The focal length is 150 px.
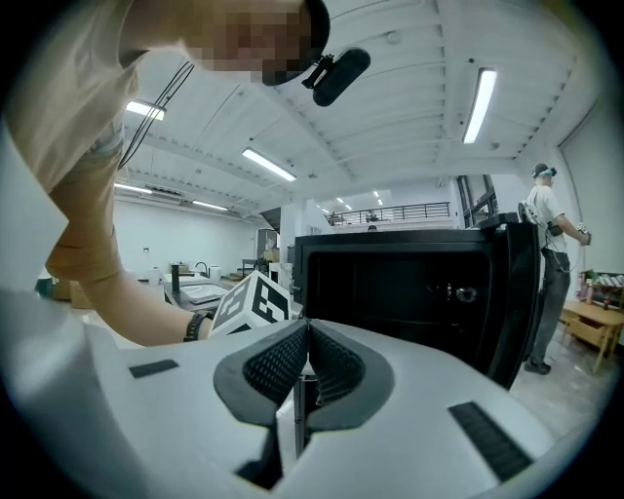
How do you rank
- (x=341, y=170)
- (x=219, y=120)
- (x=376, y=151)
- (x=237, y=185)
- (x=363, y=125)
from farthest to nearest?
(x=237, y=185), (x=341, y=170), (x=376, y=151), (x=363, y=125), (x=219, y=120)

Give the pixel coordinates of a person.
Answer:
(551, 254)

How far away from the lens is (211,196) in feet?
13.211

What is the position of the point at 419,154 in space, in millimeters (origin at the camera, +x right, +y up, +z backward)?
(2262, 1905, -2376)

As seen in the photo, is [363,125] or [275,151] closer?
[363,125]

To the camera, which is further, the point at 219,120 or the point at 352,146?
the point at 352,146

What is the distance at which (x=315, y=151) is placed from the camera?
2647 mm

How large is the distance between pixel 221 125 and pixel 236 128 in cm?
23.3

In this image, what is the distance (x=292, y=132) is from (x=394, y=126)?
1662 mm

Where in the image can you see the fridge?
[409, 283]

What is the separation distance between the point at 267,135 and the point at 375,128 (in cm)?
180.1

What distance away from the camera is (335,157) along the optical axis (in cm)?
270.6

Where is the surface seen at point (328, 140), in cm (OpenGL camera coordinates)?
(29.5, 188.4, -231.5)

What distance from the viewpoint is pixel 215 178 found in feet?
10.845

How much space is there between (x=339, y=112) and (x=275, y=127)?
100.2 cm

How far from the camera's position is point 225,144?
2.129m

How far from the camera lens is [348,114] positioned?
1.674m

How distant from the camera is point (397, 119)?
1637 mm

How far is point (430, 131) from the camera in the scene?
1.702 meters
